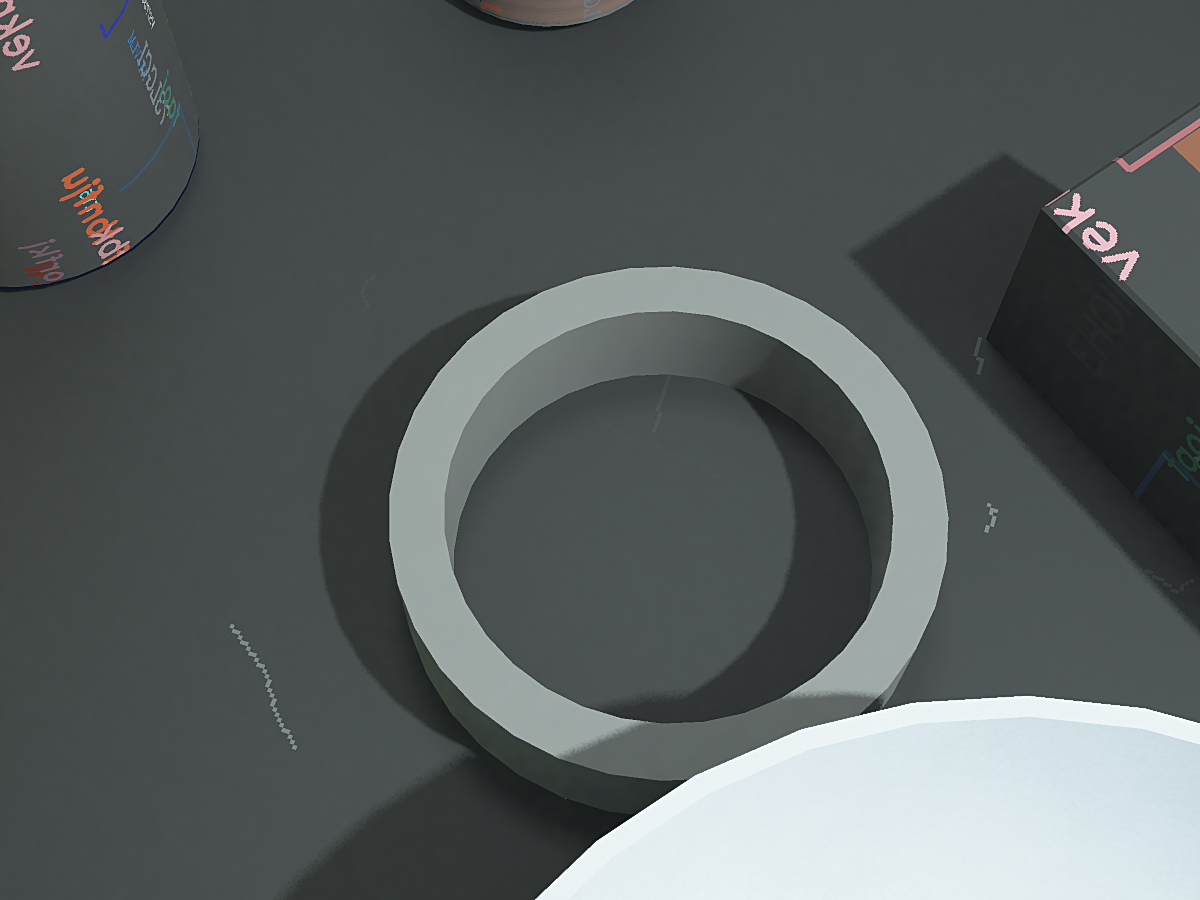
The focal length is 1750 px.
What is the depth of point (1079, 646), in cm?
31.1
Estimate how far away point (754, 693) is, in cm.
30.6
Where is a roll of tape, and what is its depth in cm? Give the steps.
Pixel: (677, 341)
Endpoints: (410, 629), (917, 413)
Size in the image = √((917 - 410)² + (629 - 413)²) = 551 px
Actual size ≈ 9.5 cm
Depth = focal length × actual size / size in the image = 1750 × 9.5 / 551 = 30.2 cm
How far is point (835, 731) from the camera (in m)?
0.243
